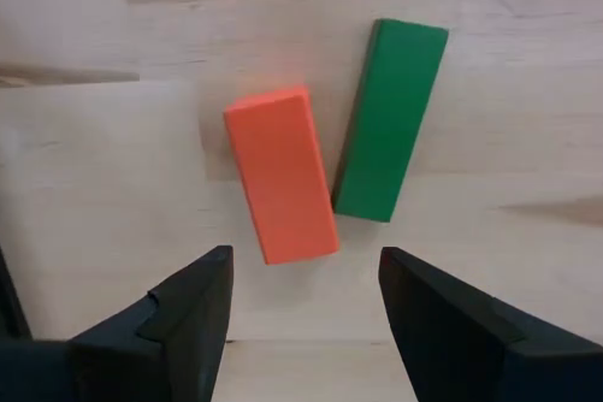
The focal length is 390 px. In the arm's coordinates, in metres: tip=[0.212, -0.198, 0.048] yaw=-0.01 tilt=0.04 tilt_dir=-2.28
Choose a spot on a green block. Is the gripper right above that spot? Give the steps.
Green block: pixel (407, 48)
Spot straight below the gripper: (308, 216)
Gap right in the image ≈ 0.035 m
Gap up in the image ≈ 0.056 m
Image right, in the arm's axes = (cos(yaw), sin(yaw)) = (cos(-0.01), sin(-0.01)) = (1.000, -0.010)
Image up, in the arm's axes = (-sin(yaw), cos(yaw)) = (0.010, 1.000)
Move = gap right × image right + gap up × image up = 0.035 × (1.000, -0.010) + 0.056 × (0.010, 1.000) = (0.036, 0.056) m
Goal = tip + move = (0.212, -0.198) + (0.036, 0.056) = (0.248, -0.142) m
Distance to move = √(0.036² + 0.056²) = 0.067 m
Lined up (within 0.02 m)? 0.067 ≥ 0.02, so no
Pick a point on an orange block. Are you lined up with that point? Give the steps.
Orange block: pixel (270, 126)
Spot straight below the gripper: (308, 216)
Gap right in the image ≈ -0.012 m
Gap up in the image ≈ 0.032 m
Image right, in the arm's axes = (cos(yaw), sin(yaw)) = (cos(-0.01), sin(-0.01)) = (1.000, -0.010)
Image up, in the arm's axes = (-sin(yaw), cos(yaw)) = (0.010, 1.000)
Move = gap right × image right + gap up × image up = -0.012 × (1.000, -0.010) + 0.032 × (0.010, 1.000) = (-0.012, 0.032) m
Goal = tip + move = (0.212, -0.198) + (-0.012, 0.032) = (0.200, -0.166) m
Distance to move = √((-0.012)² + 0.032²) = 0.034 m
Lined up (within 0.02 m)? 0.034 ≥ 0.02, so no
